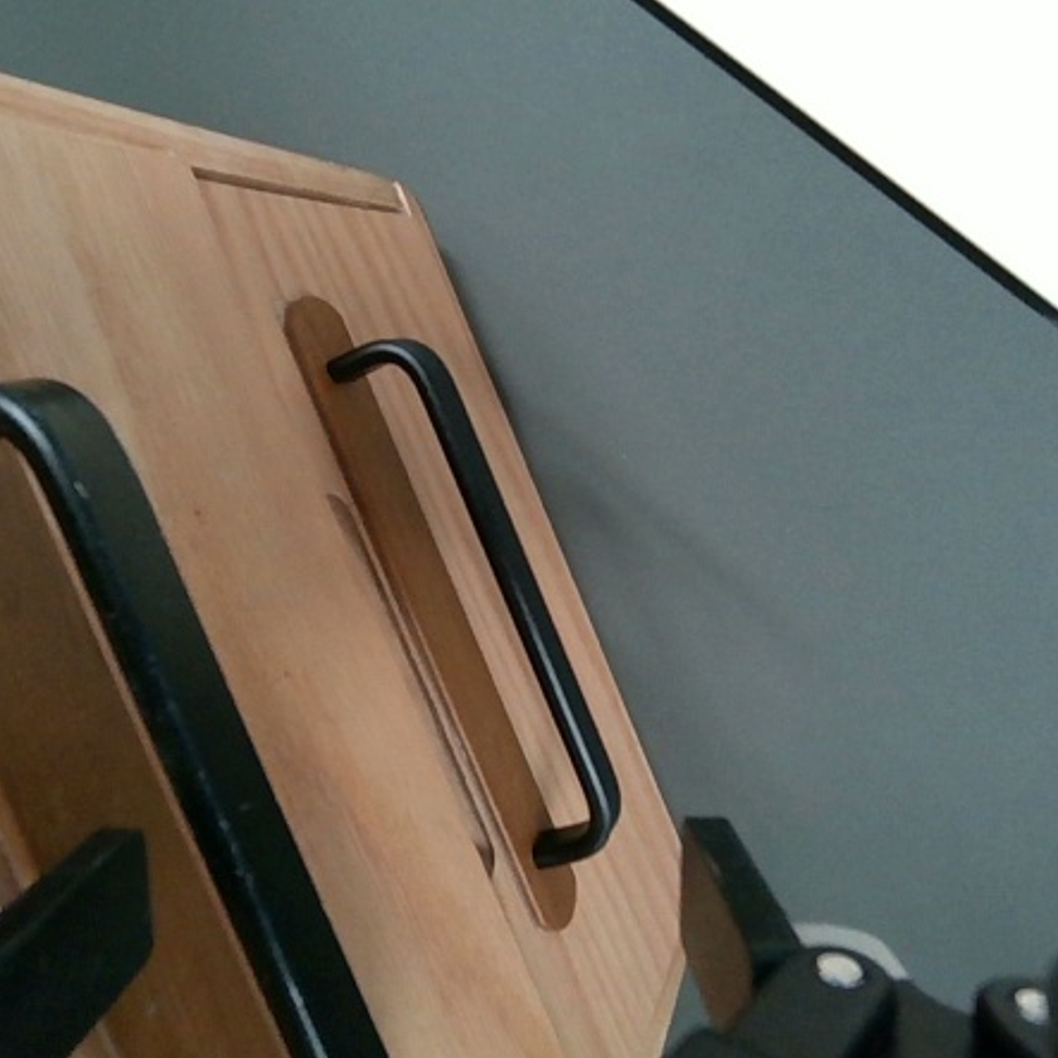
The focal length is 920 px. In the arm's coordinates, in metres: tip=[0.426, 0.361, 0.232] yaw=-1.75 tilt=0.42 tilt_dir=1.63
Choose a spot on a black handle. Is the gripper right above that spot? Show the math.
Black handle: pixel (560, 846)
Spot straight below the gripper: (400, 835)
Gap right in the image ≈ -0.008 m (measured parallel to the ground, though from here the point appears right of the landing spot)
Gap up in the image ≈ -0.073 m
Image right, in the arm's axes = (cos(yaw), sin(yaw)) = (cos(-1.75), sin(-1.75)) = (-0.178, -0.984)
Image up, in the arm's axes = (-sin(yaw), cos(yaw)) = (0.984, -0.178)
Move = gap right × image right + gap up × image up = -0.008 × (-0.178, -0.984) + (-0.073) × (0.984, -0.178) = (-0.070, 0.021) m
New position = tip + move = (0.426, 0.361) + (-0.070, 0.021) = (0.356, 0.382) m
Length of the move = √((-0.070)² + 0.021²) = 0.073 m
Lined up (within 0.02 m)? 0.073 ≥ 0.02, so no
